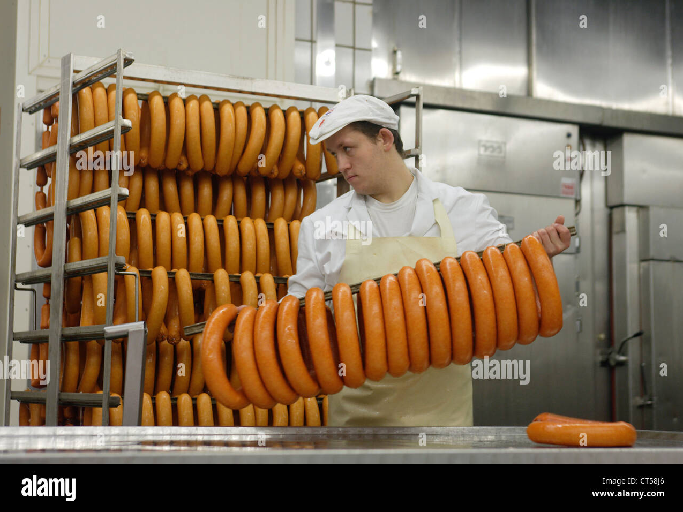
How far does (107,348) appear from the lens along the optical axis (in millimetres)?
2613

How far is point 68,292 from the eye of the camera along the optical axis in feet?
9.48

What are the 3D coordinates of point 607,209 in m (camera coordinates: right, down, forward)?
(1.72, -0.30, 4.78)

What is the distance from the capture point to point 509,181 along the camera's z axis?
4.50 m

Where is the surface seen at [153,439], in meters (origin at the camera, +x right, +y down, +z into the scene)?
(-0.34, 0.33, 1.33)

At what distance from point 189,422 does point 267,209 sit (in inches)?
41.8

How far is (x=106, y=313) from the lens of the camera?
2.58 meters

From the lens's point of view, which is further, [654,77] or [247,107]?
[654,77]

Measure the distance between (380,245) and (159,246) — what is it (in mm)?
1029

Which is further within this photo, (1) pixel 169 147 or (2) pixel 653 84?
(2) pixel 653 84

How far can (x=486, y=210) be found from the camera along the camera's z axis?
7.90 feet

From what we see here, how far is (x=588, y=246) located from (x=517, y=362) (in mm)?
941

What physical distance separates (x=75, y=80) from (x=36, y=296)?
3.95 feet

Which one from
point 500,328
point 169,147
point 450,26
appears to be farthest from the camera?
point 450,26

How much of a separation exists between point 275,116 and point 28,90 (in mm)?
1361

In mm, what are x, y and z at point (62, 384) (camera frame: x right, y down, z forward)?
(-1064, 490, 2820)

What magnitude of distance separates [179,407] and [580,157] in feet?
10.3

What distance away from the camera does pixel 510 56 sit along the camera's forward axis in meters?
4.64

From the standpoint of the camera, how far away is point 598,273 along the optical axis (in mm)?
4688

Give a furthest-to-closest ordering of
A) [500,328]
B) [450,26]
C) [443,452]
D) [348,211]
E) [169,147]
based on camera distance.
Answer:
[450,26], [169,147], [348,211], [500,328], [443,452]

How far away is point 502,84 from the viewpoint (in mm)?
4604

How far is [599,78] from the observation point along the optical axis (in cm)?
483

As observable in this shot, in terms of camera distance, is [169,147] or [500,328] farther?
[169,147]
